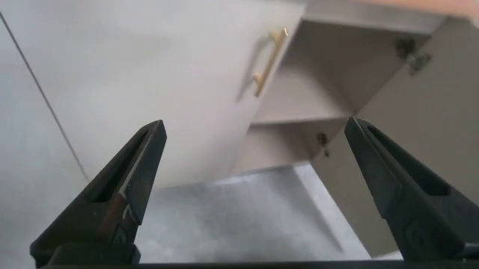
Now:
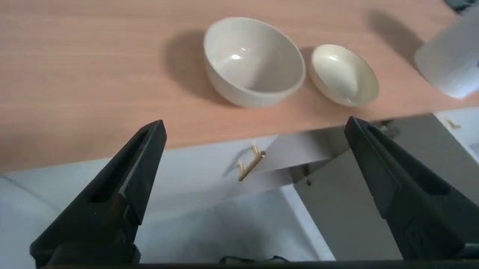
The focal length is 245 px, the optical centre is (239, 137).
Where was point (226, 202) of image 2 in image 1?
[237, 180]
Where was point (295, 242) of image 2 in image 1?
[313, 227]
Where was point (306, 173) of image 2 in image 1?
[323, 142]
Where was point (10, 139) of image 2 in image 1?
out of view
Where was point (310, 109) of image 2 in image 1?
out of view
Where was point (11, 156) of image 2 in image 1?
out of view
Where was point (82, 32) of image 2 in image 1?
out of view
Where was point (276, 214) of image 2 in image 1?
[291, 196]
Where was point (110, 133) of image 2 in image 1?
out of view
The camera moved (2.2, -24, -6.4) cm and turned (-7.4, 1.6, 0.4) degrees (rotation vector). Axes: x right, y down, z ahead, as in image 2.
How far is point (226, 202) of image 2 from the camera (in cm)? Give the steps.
In image 1: (237, 180)
Lens distortion: small
Corrected for the turn = (237, 180) rotated by (7.4, -1.6, -0.4) degrees = (230, 148)
Disparity in y = 148 - 202 = -54 px
Pixels from centre = 148 - 137 = 11 px
Depth = (focal length * move down - pixels from centre * move ahead) / disparity = (245 * (-24) - 11 * (-6.4)) / (-54) = (-5880 - (-70.4)) / (-54) = -5809.6 / (-54) = 107.6 cm
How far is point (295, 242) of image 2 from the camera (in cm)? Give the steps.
In image 1: (313, 227)
Lens distortion: small
Corrected for the turn = (313, 227) rotated by (7.4, -1.6, -0.4) degrees = (303, 192)
Disparity in y = 192 - 242 = -50 px
Pixels from centre = 192 - 137 = 55 px
Depth = (focal length * move down - pixels from centre * move ahead) / disparity = (245 * (-24) - 55 * (-6.4)) / (-50) = (-5880 - (-352)) / (-50) = -5528 / (-50) = 110.6 cm
